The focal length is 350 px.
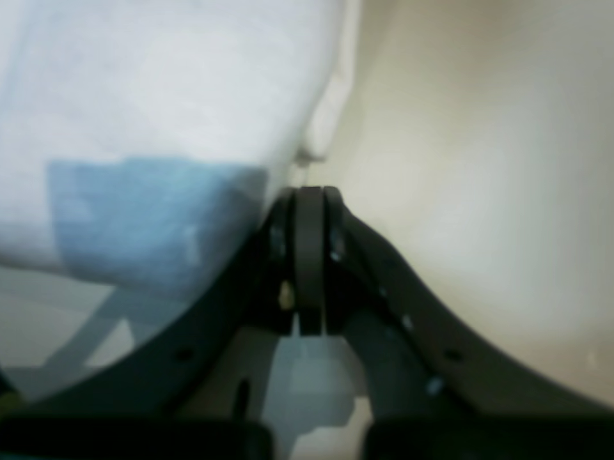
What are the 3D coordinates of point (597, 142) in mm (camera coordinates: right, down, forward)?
(106, -32, 118)

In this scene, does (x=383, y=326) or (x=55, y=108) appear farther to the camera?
(x=55, y=108)

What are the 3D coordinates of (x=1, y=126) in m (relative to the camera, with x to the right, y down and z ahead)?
(-0.084, -0.029, 0.104)

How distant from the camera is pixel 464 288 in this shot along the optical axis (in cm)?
12.3

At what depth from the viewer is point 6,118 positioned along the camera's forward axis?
0.104 metres

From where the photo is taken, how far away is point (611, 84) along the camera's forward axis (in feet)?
0.378

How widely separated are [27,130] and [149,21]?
45 mm

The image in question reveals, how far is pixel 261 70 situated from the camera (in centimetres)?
10.0

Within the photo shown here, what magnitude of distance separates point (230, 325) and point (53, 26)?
99mm

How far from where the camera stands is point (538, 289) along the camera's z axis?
0.409ft

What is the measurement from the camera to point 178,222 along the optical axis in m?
0.107

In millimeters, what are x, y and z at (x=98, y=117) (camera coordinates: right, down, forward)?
(-58, -32, 103)

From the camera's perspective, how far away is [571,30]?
0.370ft

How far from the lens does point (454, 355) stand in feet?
0.186

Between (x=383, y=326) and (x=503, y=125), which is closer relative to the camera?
(x=383, y=326)

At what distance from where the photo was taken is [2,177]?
4.09 inches

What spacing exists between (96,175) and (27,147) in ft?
0.062

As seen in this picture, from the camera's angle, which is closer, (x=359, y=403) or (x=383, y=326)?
(x=383, y=326)

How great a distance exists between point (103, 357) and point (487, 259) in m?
0.138

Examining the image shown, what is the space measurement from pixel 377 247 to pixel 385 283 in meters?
0.014

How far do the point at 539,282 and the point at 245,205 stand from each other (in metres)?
0.111
